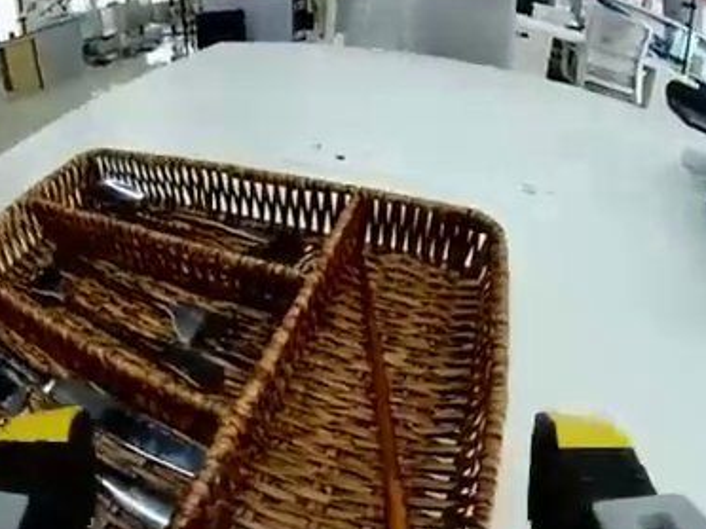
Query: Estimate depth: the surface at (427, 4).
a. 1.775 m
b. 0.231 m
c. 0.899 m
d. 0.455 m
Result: c. 0.899 m
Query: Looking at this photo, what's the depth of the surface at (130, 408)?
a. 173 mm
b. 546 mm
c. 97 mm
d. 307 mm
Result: a. 173 mm
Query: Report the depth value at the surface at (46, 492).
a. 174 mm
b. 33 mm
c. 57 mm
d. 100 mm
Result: c. 57 mm
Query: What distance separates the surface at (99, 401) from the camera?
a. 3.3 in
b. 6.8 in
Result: b. 6.8 in
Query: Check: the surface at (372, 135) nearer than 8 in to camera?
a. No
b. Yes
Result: a. No
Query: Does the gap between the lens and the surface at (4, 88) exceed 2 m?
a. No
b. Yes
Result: b. Yes
